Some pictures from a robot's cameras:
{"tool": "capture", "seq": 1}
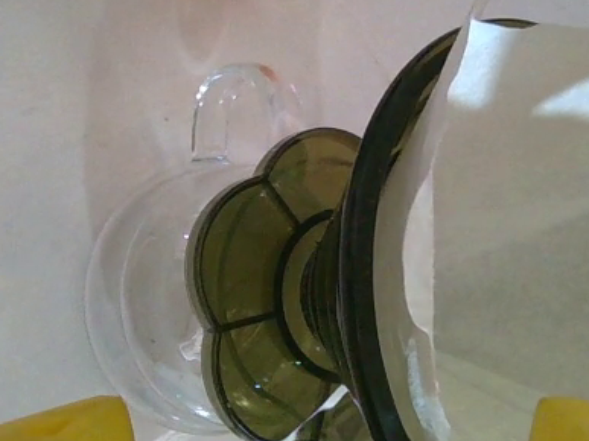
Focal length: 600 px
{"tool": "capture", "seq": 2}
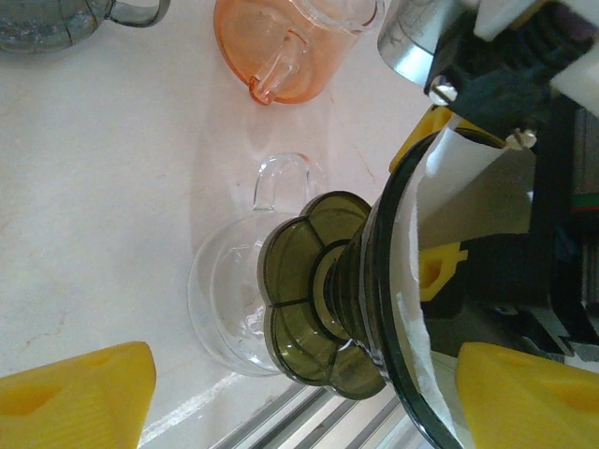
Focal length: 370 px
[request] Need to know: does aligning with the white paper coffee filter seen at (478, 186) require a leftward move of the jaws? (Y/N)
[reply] N
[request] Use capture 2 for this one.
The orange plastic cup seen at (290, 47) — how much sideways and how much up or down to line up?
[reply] 0.008m to the left; 0.072m up
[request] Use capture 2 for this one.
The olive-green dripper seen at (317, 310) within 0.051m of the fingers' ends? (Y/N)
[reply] N
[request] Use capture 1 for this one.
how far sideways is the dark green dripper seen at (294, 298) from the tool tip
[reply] 0.010m to the left
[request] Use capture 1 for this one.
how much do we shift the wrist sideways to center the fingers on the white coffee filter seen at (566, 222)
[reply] 0.046m to the right
